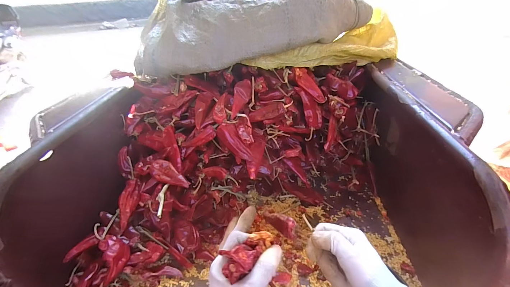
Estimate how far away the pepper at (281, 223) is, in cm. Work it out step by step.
Endpoints: (264, 212), (295, 237)
Physical span ≈ 6.0 cm
Span in the image = √((295 − 264)² + (237 − 212)²) = 40 px
Focal length ≈ 240 px
Depth = focal length × physical span / span in the image = 240 × 6.0 / 40 = 36.0 cm
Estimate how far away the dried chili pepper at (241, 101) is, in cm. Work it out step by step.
Endpoints: (238, 82), (233, 118)
Physical span ≈ 6.9 cm
Span in the image = √((238 − 233)² + (118 − 82)²) = 36 px
Depth = focal length × physical span / span in the image = 240 × 6.9 / 36 = 46.0 cm
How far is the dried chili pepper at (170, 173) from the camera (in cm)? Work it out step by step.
Endpoints: (149, 171), (190, 183)
Physical span ≈ 7.7 cm
Span in the image = √((190 − 149)² + (183 − 171)²) = 43 px
Depth = focal length × physical span / span in the image = 240 × 7.7 / 43 = 43.0 cm
